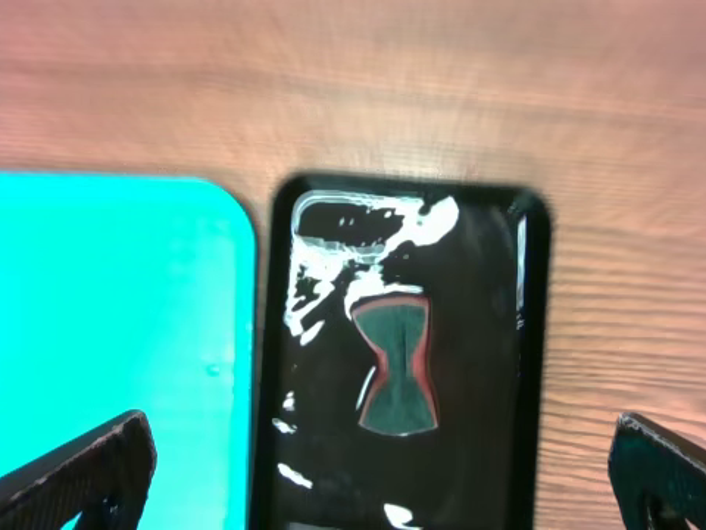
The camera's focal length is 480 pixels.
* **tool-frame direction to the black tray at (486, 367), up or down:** down
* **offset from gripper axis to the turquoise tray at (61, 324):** left: 237 mm, then down: 116 mm
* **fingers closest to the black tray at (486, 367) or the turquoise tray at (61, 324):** the black tray
